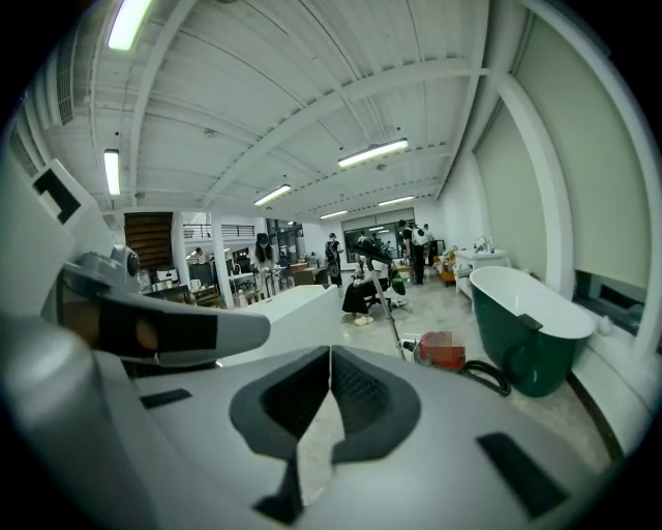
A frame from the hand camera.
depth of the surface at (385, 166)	258 centimeters
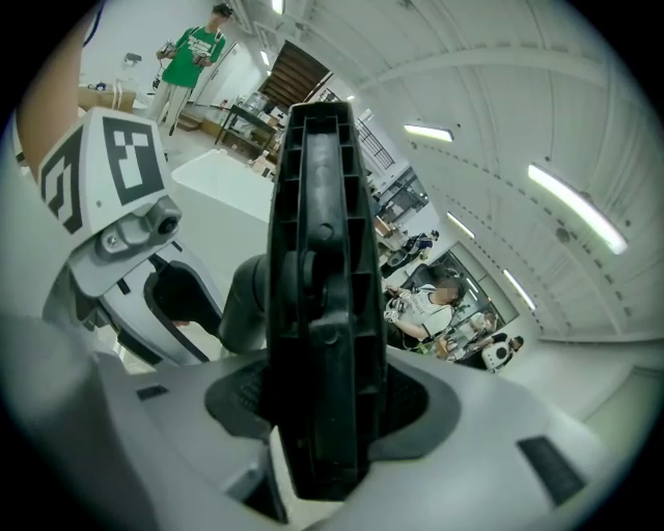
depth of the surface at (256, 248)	92 centimeters
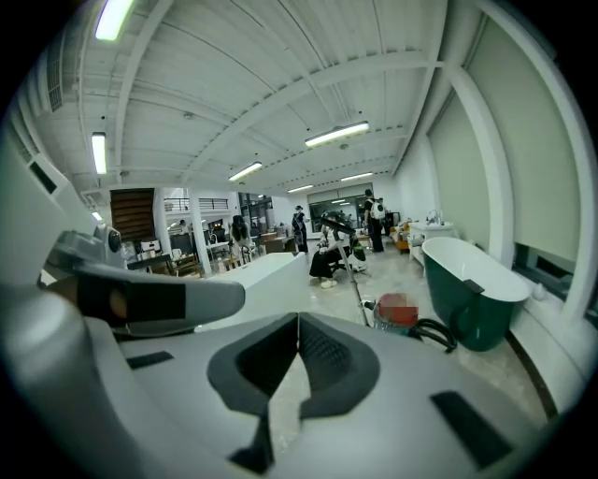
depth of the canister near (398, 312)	75 centimeters
